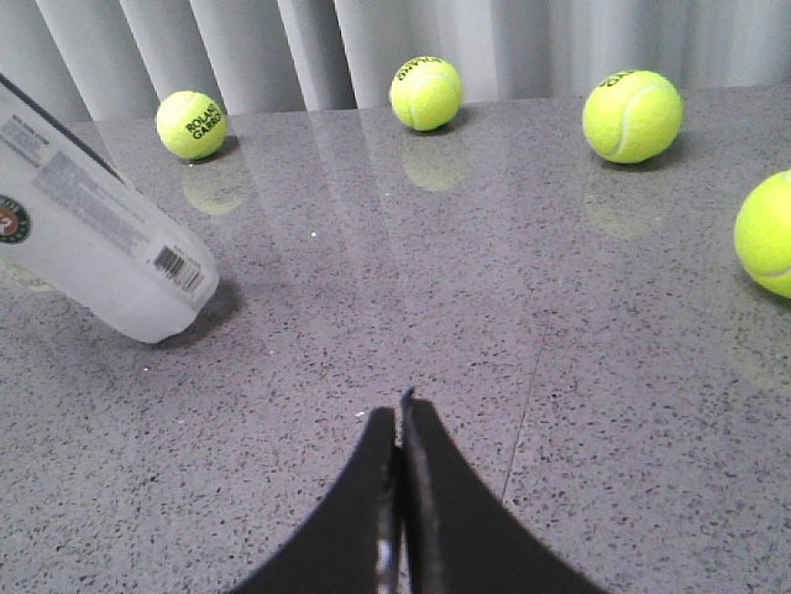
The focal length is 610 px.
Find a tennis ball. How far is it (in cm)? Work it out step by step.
Location: (633, 114)
Opposite edges: (632, 71), (632, 162)
Span in the image = 162 - 71 = 91 px
Physical span: about 6.3 cm
Depth = focal length * physical span / span in the image = 610 * 6.3 / 91 = 42.2 cm
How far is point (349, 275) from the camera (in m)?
0.411
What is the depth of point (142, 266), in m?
0.351
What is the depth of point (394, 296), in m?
0.381
